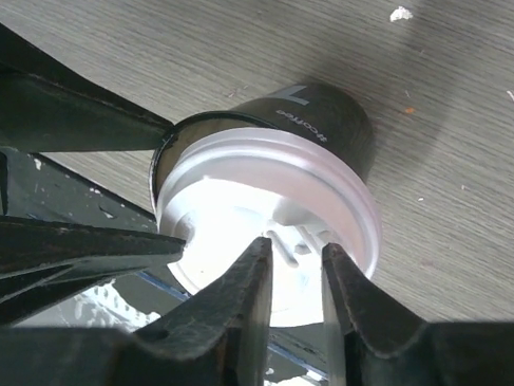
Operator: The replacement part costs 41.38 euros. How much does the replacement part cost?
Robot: The replacement part costs 41.38 euros.
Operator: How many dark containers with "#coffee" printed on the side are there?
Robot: Just one
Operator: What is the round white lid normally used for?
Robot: Covering a container
Operator: Distance between end-effector fingertips and the lid at (x=269, y=199)? No need to be exact.
Robot: Around 2 cm, I'd say.
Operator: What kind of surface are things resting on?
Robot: They are on a greyish surface with a wood-grain look.
